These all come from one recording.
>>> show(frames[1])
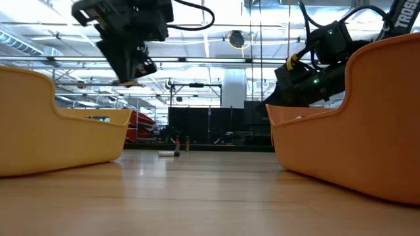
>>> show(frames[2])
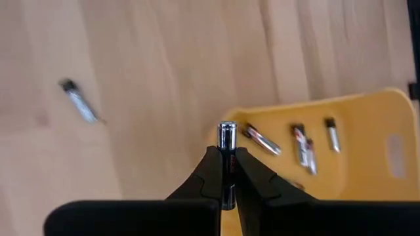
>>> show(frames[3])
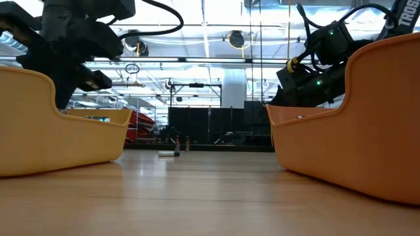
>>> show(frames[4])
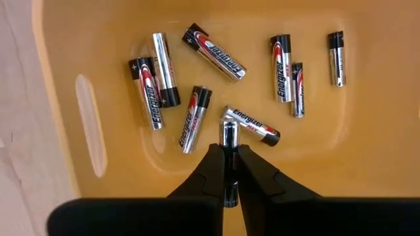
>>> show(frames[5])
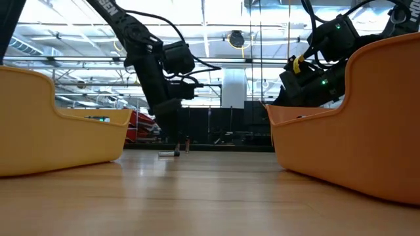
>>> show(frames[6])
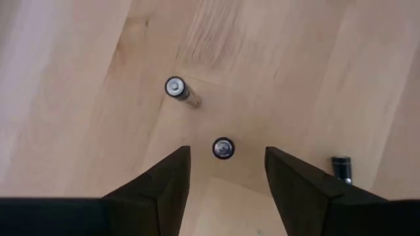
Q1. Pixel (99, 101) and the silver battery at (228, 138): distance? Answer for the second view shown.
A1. roughly 0.160 m

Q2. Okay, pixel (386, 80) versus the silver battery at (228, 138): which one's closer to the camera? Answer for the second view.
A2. the silver battery at (228, 138)

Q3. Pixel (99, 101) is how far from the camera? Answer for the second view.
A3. roughly 0.206 m

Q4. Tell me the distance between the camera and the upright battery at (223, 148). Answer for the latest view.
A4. roughly 0.095 m

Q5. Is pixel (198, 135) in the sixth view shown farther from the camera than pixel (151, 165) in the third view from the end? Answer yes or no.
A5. no

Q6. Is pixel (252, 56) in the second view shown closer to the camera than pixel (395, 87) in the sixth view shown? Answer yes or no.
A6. no

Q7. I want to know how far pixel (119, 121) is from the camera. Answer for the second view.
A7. roughly 0.211 m

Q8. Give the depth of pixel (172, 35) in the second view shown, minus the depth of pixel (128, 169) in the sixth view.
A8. 0.080 m

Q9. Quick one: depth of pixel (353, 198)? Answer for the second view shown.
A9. roughly 0.260 m

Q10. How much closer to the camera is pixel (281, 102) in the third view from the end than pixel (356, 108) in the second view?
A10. 0.101 m

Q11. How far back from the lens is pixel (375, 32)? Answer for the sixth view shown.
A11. roughly 0.133 m

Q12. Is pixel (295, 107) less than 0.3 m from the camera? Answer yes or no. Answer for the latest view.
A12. yes

